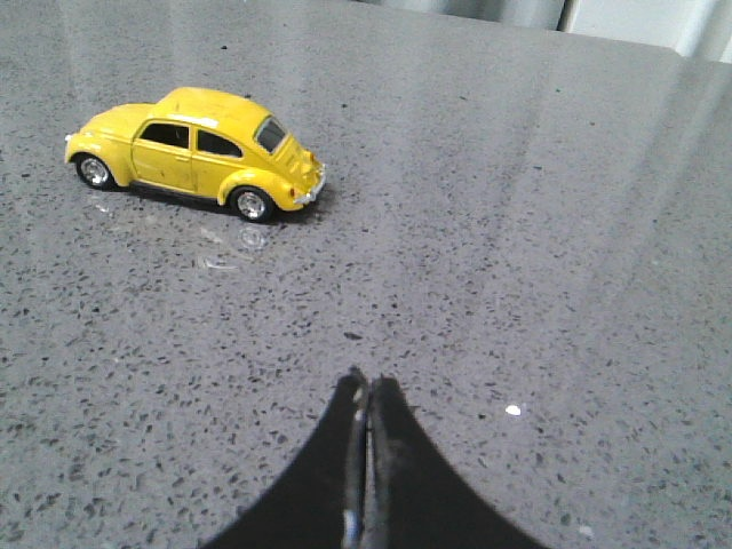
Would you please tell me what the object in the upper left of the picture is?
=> It is a yellow toy car with a rounded, classic shape.
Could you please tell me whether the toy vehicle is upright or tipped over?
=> It is upright, resting on its wheels.
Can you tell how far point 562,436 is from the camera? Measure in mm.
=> 172 mm
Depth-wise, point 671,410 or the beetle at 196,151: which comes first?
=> point 671,410
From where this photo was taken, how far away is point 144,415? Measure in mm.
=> 159 mm
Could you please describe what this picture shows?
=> A small yellow toy car sits on a shiny, speckled grey surface, with a dark, blurry gripper-like shape at the bottom of the view.
